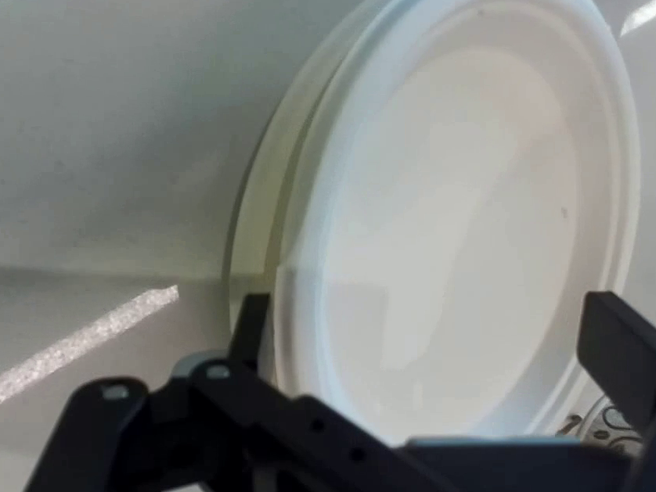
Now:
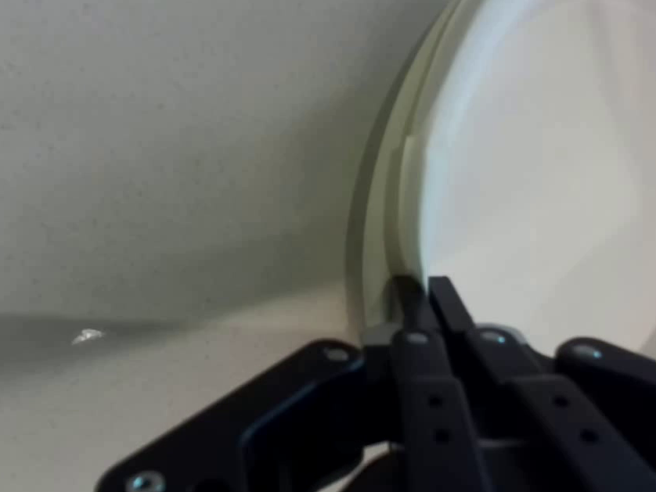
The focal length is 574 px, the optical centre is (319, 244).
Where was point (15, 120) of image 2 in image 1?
[136, 281]
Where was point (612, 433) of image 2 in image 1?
on the gripper
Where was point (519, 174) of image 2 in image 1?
[504, 200]
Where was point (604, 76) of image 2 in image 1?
[560, 105]
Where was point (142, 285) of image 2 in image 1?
hidden
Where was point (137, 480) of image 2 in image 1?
on the gripper
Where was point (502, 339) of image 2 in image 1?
on the gripper
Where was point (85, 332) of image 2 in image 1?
hidden
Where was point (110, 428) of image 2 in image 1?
hidden
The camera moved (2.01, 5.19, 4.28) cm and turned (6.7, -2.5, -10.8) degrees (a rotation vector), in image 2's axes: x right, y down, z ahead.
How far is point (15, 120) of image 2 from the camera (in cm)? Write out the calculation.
In image 1: (136, 281)
Lens distortion: small
With the camera's turn undone = (136, 281) rotated by (-6.7, 2.5, 10.8) degrees = (151, 315)
Disparity in y = 315 - 120 = 195 px
Pixels from centre = 315 - 244 = 71 px
Depth = (focal length * move down - pixels from centre * move ahead) / disparity = (574 * 5.19 - 71 * 4.28) / 195 = (2979.06 - 303.88) / 195 = 2675.18 / 195 = 13.7 cm
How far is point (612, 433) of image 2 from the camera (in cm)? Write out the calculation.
In image 1: it moves with the camera, so can't triangulate
Depth ≈ 8.9 cm
